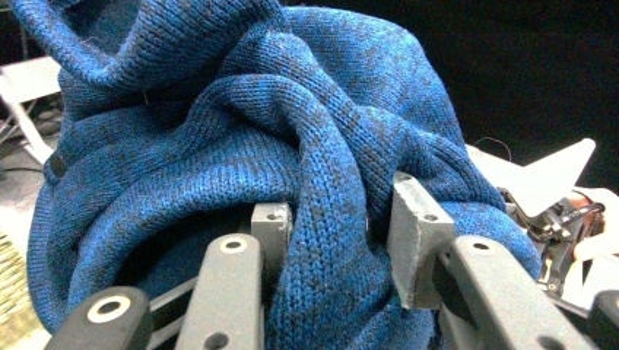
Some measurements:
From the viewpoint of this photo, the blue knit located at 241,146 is 9 centimeters away.
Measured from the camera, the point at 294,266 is 7 centimeters away.
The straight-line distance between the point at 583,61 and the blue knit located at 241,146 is 88 centimeters.
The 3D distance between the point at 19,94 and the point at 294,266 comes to 174 centimeters.
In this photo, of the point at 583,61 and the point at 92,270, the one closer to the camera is the point at 92,270.
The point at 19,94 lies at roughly 129 centimeters from the camera.
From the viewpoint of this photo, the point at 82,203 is 9 centimeters away.
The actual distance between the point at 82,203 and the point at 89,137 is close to 2 centimeters.
